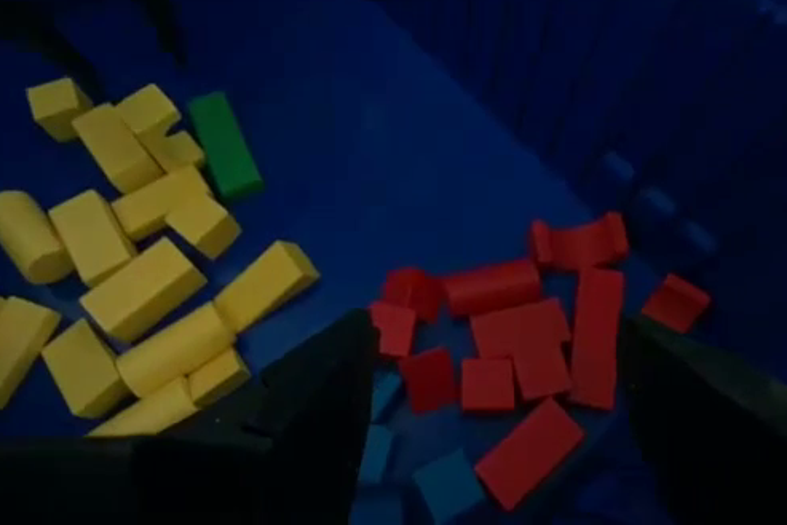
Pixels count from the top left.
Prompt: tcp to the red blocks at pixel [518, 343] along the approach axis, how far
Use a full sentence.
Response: Ignoring sideways offset, the red blocks at pixel [518, 343] are ahead of the fingertips along the tool axis by 18.8 cm.

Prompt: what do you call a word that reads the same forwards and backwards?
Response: a palindrome

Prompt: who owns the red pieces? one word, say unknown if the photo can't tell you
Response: Unknown

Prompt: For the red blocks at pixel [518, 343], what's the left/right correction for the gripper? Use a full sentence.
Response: The lateral shift required before the jaws line up with the red blocks at pixel [518, 343] is 3.6 cm right.

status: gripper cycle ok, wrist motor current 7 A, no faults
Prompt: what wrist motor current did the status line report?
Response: The wrist motor current was 7 A.

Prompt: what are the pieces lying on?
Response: a dark blue surface

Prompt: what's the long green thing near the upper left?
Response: It's a green rectangular toy block.

